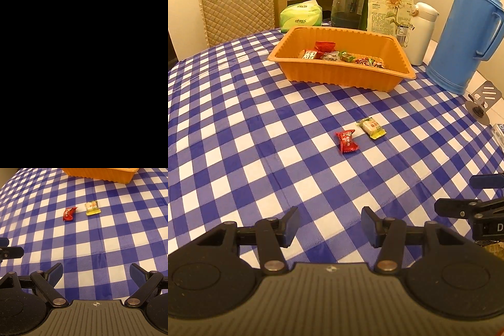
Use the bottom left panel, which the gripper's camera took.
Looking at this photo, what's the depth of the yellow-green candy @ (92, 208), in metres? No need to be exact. Depth: 0.28 m.
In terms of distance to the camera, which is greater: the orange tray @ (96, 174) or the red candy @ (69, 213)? The orange tray.
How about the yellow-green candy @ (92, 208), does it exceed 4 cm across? no
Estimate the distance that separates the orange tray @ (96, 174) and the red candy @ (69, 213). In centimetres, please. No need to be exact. About 15 cm apart.
